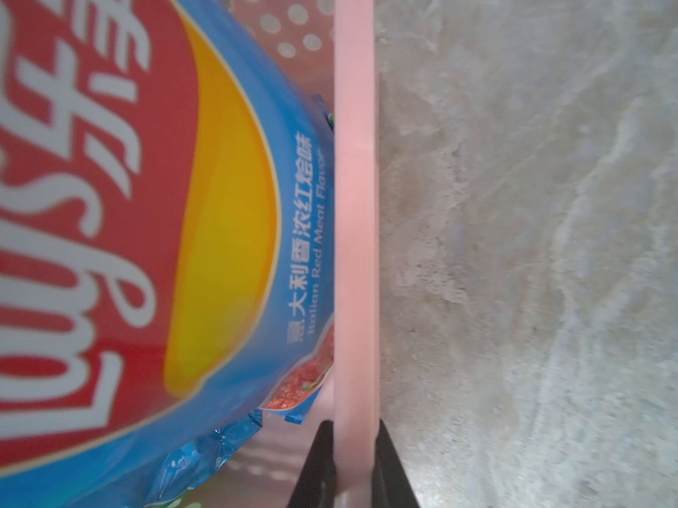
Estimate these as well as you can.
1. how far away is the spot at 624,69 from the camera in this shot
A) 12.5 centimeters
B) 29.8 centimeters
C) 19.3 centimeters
A
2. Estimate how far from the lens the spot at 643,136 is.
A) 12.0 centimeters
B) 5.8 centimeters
A
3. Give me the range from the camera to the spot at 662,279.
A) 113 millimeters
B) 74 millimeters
A
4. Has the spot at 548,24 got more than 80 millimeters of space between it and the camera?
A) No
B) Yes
B
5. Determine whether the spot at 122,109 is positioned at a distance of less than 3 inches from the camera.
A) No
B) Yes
B
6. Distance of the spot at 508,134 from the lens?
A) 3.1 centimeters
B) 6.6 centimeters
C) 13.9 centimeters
C
